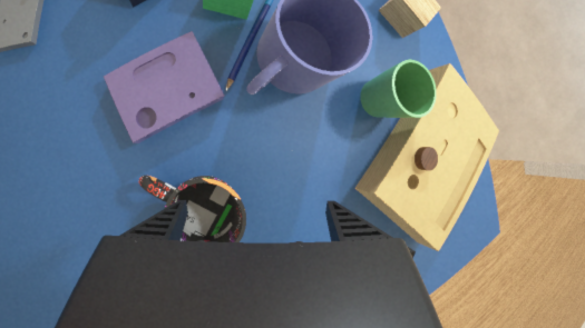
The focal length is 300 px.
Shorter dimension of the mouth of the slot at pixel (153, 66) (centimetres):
1.7
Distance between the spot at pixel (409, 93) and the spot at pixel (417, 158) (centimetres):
7.7
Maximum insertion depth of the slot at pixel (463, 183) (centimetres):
0.5
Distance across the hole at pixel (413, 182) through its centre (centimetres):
1.8
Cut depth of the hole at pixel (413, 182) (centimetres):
1.5
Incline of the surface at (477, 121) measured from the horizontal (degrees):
0
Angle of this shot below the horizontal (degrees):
74
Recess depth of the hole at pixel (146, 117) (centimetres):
1.1
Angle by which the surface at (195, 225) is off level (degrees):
0
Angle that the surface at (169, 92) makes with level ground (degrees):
0
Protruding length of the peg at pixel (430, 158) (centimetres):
1.3
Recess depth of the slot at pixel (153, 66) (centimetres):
0.5
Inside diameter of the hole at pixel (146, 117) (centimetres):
2.1
